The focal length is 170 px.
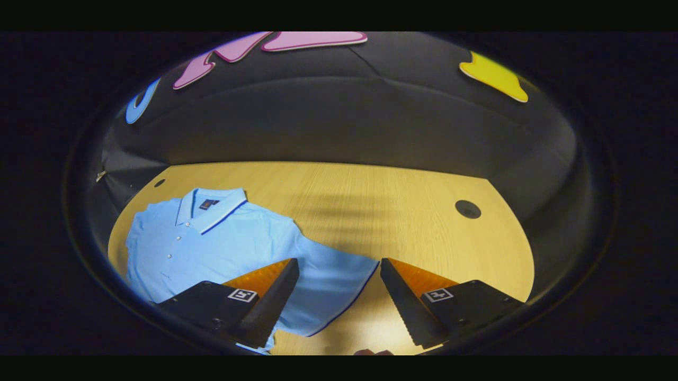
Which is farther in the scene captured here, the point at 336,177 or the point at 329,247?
the point at 336,177

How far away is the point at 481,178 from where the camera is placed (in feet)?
1.362

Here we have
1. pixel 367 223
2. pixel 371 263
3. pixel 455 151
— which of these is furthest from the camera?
pixel 455 151

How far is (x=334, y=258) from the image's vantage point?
21.6 centimetres

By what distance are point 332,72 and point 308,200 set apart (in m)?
0.274

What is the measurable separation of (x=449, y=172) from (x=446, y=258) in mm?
308

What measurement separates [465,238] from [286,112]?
449 mm

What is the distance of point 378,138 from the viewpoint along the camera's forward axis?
1.145ft

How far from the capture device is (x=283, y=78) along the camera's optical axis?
0.735 feet

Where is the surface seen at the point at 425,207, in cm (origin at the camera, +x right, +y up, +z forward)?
(17.5, -3.0, 31.4)

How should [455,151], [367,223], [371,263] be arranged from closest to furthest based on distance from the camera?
[371,263]
[367,223]
[455,151]

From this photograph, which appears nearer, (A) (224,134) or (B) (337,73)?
(B) (337,73)

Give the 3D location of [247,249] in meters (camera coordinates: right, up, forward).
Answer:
(-0.136, -0.092, 0.211)

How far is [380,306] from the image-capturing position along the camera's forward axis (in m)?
0.161

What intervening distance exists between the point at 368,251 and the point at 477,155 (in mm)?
410

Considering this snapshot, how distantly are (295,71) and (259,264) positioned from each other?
356 millimetres

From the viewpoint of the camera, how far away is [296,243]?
233 millimetres

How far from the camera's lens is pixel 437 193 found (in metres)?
0.355

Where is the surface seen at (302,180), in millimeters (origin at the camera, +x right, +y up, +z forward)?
(-85, 37, 373)

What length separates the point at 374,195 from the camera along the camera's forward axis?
34.0cm

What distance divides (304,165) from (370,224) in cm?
25.0

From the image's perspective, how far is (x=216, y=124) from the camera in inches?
11.70

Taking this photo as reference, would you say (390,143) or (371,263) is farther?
(390,143)
